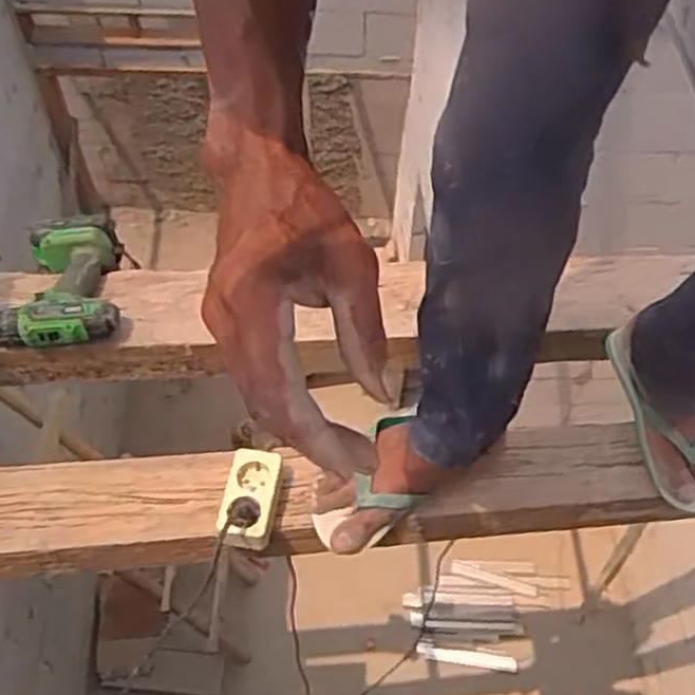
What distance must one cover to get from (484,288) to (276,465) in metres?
0.354

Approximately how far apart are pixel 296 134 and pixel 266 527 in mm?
545

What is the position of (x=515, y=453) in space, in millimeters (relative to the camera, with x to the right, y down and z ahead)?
(207, 131, 944)

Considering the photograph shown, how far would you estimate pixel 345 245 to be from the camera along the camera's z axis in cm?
38.3

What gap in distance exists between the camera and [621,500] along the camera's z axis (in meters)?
0.929

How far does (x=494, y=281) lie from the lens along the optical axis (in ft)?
2.187

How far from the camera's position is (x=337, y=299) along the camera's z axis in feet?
1.237

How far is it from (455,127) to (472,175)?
0.037m

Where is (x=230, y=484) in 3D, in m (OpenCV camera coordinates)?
(-0.126, 0.154, 0.879)

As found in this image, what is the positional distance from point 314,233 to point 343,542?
559 mm

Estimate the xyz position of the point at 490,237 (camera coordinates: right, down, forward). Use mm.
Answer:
(115, -86, 625)

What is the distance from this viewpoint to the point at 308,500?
0.928m

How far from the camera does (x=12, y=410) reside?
2.506 meters

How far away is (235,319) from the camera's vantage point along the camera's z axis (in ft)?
1.186

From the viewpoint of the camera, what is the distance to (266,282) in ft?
1.149

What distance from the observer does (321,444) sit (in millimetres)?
349
